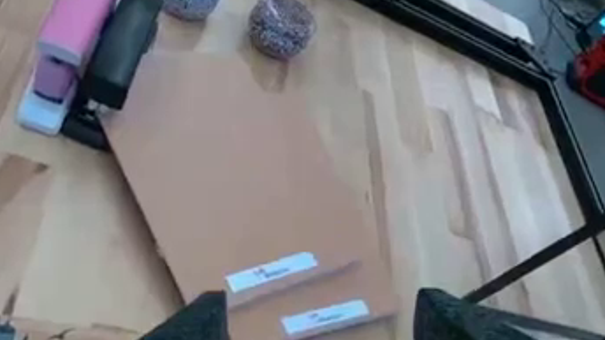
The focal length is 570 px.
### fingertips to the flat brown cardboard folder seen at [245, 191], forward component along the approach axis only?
336 millimeters.

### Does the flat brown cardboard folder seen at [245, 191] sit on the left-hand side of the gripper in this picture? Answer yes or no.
Yes.

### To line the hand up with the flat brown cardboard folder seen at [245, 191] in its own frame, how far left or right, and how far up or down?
37 millimeters left / 84 millimeters down.

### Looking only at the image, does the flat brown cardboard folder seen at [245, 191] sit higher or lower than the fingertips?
Higher.

